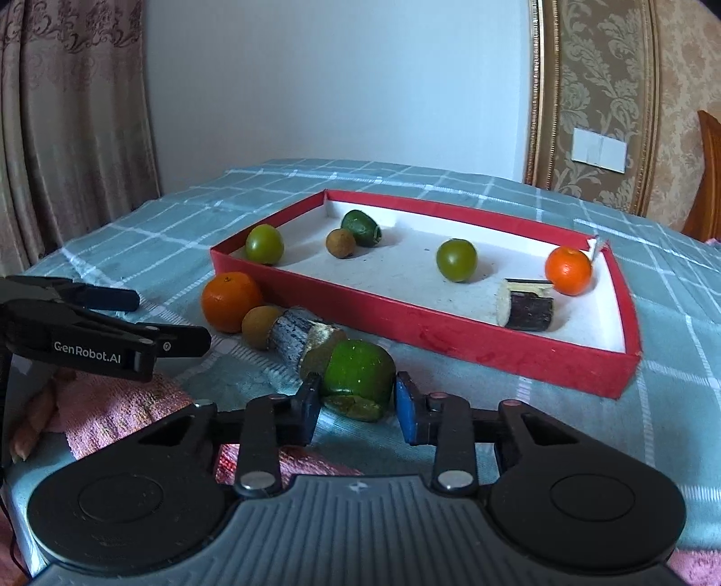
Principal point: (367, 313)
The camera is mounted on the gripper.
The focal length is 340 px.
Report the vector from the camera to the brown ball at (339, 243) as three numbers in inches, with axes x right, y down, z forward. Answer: (-0.6, -2.0, 11.5)
